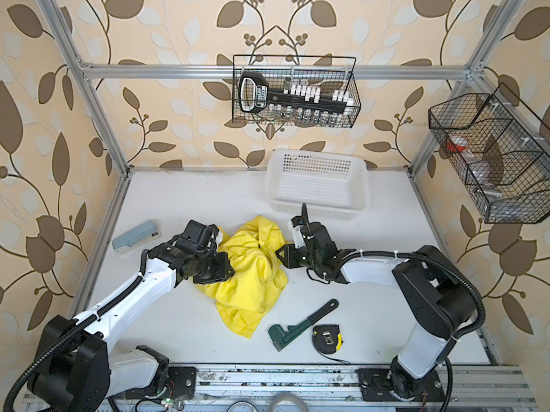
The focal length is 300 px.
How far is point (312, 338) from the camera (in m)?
0.823
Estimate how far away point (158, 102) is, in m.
1.035
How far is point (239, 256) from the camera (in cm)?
84.3
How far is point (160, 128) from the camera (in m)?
1.120
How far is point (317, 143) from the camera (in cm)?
116.8
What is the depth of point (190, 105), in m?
1.038
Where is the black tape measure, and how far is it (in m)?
(322, 334), 0.803 m
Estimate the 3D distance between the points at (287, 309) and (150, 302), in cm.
46.6
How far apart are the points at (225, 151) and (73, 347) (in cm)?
86.5
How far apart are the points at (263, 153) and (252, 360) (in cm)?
73.0
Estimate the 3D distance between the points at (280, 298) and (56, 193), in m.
0.709
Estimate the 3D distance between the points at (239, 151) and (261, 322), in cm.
64.3
